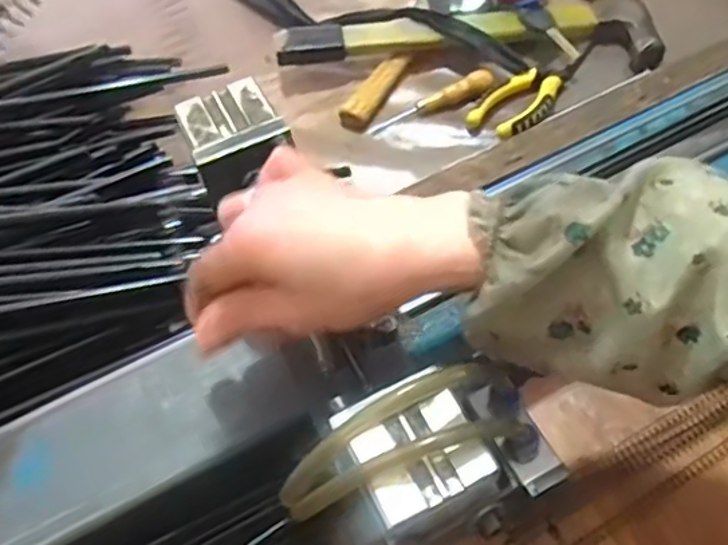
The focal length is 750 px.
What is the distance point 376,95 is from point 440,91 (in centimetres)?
5.7

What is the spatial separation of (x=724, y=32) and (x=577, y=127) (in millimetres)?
182

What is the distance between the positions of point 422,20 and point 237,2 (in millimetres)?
203

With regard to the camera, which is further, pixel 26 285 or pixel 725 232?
pixel 26 285

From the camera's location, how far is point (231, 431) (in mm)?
410

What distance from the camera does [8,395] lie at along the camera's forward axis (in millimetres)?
488

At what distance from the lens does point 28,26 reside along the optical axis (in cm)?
72.2

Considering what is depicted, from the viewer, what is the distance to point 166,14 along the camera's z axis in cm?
74.5

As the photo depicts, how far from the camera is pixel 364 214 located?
335mm

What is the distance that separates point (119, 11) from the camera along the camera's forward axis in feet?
2.42

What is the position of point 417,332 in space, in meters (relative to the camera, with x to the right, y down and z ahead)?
(0.031, 0.034, 0.432)

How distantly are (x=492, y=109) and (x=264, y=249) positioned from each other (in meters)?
0.37

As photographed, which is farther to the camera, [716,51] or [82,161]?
[716,51]

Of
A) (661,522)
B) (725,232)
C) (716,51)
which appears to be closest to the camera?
(725,232)

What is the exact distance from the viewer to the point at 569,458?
0.47 metres

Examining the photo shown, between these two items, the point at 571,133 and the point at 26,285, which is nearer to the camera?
the point at 26,285

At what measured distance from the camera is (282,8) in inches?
29.09

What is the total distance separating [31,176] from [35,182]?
0.01 m

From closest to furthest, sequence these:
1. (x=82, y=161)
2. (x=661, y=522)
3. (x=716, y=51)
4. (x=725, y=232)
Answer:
(x=725, y=232)
(x=661, y=522)
(x=82, y=161)
(x=716, y=51)

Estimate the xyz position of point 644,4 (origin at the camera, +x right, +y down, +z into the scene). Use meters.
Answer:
(0.261, -0.249, 0.673)

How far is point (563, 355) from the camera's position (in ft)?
1.04

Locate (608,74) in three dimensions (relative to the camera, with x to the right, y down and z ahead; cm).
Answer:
(22.7, -18.4, 67.7)
